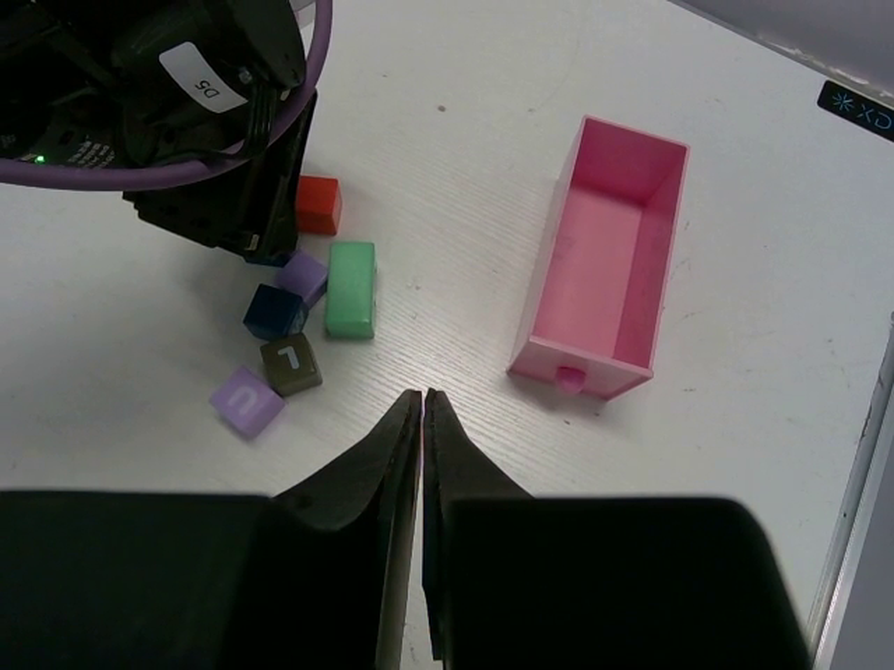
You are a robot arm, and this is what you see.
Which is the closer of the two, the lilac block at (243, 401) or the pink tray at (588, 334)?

The lilac block

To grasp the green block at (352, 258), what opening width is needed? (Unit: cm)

Approximately 3.0 cm

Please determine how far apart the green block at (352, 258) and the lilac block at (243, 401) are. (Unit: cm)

Approximately 11.4 cm

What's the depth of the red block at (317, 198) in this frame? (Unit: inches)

Approximately 14.7 in

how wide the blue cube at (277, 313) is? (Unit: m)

Approximately 0.035 m

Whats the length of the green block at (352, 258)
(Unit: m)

Approximately 0.064 m

